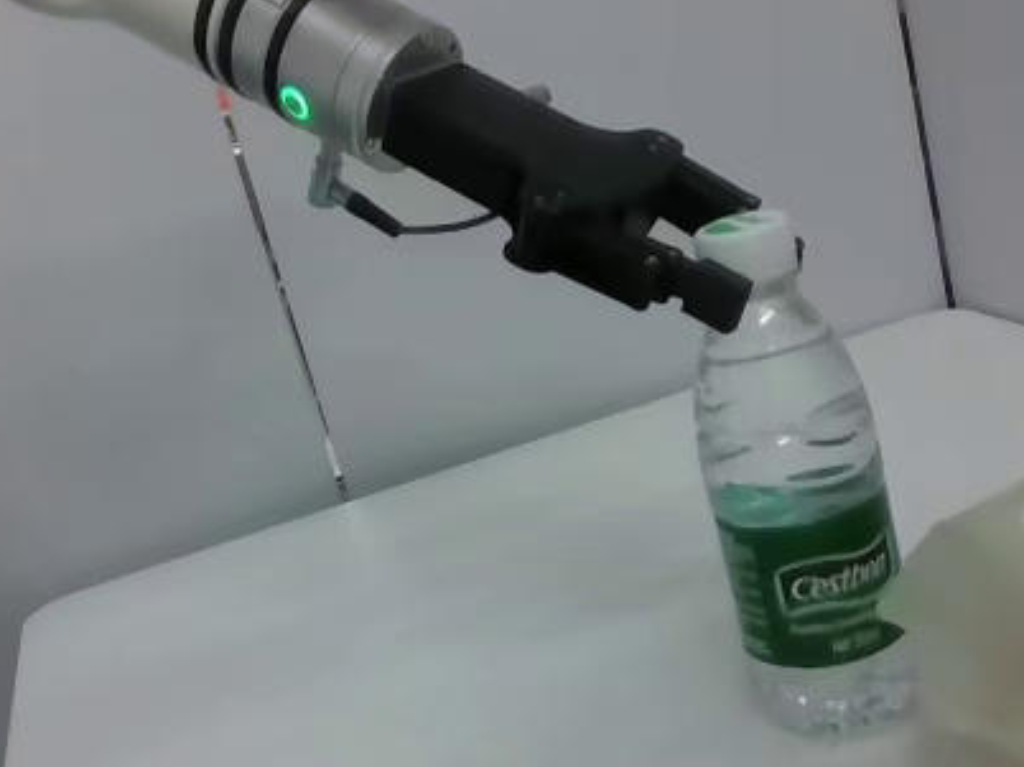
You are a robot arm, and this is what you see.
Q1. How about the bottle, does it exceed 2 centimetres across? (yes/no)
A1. yes

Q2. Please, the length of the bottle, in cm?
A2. around 18.8 centimetres

